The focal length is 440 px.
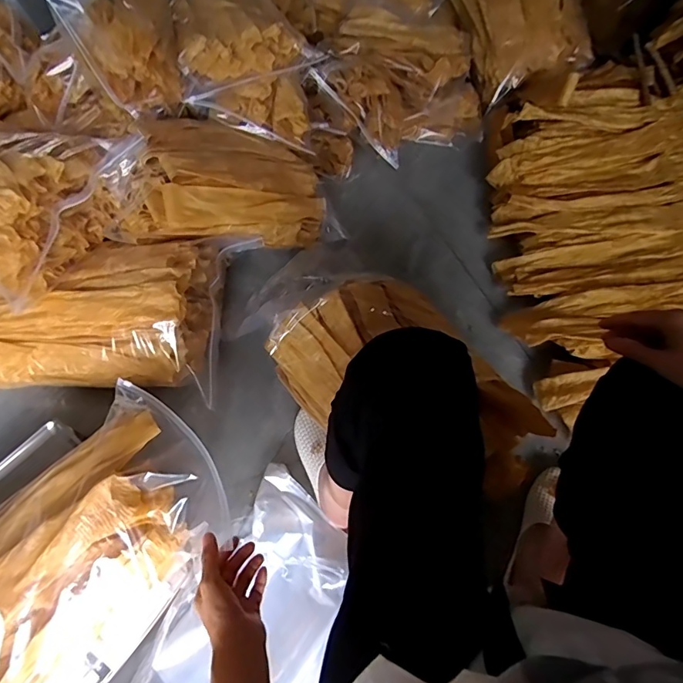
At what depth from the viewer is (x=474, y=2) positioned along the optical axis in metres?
1.240

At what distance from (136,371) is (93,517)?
11.12 inches

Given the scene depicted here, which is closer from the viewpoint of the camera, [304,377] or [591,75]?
[304,377]

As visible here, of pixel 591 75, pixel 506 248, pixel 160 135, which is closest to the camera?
pixel 160 135

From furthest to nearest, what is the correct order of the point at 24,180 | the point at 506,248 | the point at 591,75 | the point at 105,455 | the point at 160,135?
the point at 591,75 > the point at 506,248 > the point at 160,135 > the point at 24,180 > the point at 105,455

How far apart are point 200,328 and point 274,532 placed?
362 mm

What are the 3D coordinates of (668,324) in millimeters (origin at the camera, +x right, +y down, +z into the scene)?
(307, -16, 442)

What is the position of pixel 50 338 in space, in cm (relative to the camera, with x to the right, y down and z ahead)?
(-50.3, -0.6, 72.2)

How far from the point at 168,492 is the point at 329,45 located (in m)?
1.166

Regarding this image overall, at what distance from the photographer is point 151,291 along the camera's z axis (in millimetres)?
714

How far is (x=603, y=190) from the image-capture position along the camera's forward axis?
1.030 m

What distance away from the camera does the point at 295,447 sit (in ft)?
2.652

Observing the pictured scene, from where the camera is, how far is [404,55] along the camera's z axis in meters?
1.151

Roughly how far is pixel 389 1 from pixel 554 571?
1.404 meters

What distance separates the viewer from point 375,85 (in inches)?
44.46

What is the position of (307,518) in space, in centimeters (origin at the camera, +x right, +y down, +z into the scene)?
(-5.7, 28.9, 72.9)

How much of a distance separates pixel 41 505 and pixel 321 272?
1.981 feet

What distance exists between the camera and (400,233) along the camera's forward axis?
1069 millimetres

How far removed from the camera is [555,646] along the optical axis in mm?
364

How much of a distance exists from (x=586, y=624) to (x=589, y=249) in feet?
2.601

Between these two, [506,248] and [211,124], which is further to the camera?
[506,248]

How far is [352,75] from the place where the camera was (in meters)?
1.087
